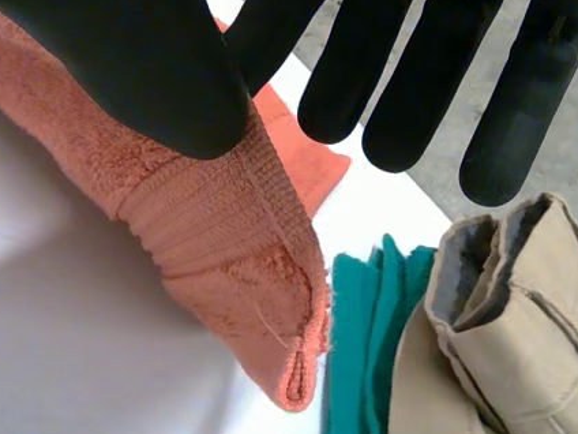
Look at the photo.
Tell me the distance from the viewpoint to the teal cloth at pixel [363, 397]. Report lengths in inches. It's roughly 9.8 inches from the lens.
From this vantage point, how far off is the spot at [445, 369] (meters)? It's roughly 0.225 meters from the lens.
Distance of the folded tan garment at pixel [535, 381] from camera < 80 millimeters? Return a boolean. false
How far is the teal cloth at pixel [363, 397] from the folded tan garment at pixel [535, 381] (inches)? Close to 3.4 inches.
